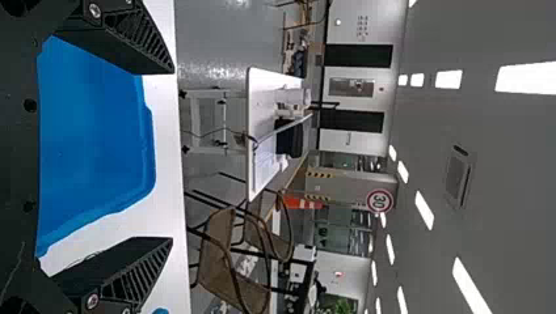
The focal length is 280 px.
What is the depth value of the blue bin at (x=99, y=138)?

391 millimeters.

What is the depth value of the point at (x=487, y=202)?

3240 millimeters.

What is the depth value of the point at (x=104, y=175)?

399 millimeters.

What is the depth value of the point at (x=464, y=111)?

4089 millimeters.

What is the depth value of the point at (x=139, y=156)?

393 millimeters.

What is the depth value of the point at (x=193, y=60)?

2105 millimeters.

